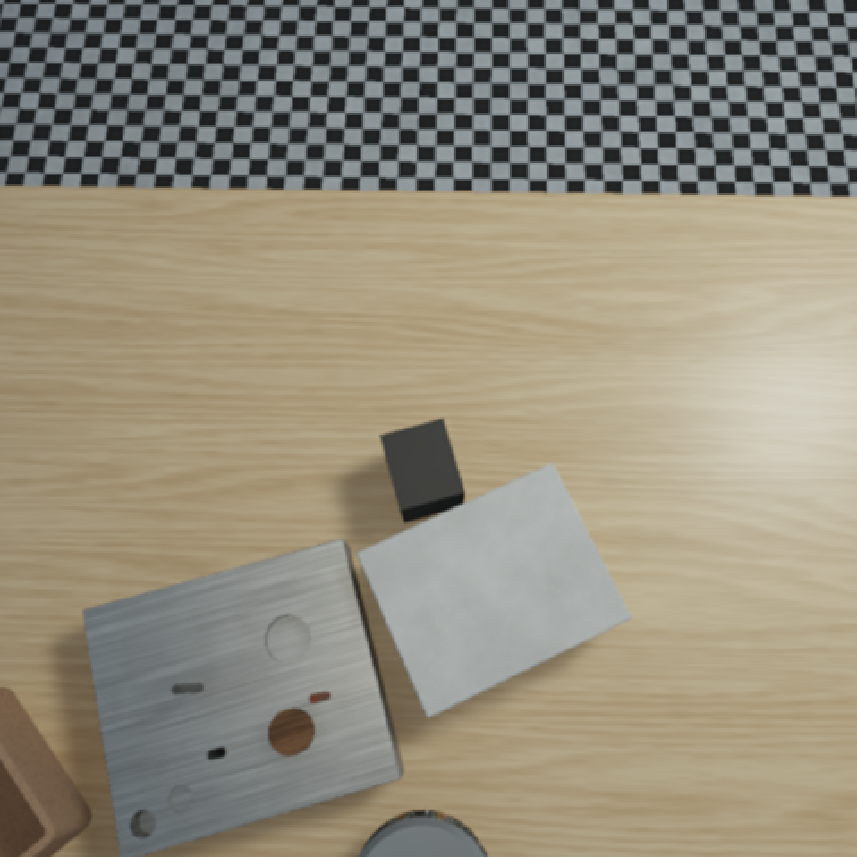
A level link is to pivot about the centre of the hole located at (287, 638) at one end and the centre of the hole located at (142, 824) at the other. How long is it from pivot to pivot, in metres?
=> 0.129
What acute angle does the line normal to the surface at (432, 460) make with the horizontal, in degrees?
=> 90
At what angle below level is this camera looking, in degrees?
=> 75
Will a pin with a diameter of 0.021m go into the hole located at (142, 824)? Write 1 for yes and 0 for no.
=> 0
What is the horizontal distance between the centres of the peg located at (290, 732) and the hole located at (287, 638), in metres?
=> 0.053
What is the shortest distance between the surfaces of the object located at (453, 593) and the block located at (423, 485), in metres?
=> 0.008
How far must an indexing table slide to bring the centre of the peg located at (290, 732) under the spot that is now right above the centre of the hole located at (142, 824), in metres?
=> 0.097
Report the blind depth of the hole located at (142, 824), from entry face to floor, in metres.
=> 0.015
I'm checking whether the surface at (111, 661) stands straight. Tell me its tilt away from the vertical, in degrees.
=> 90
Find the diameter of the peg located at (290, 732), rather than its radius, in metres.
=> 0.026
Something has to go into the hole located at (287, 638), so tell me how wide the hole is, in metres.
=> 0.028
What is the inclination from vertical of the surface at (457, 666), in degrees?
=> 90
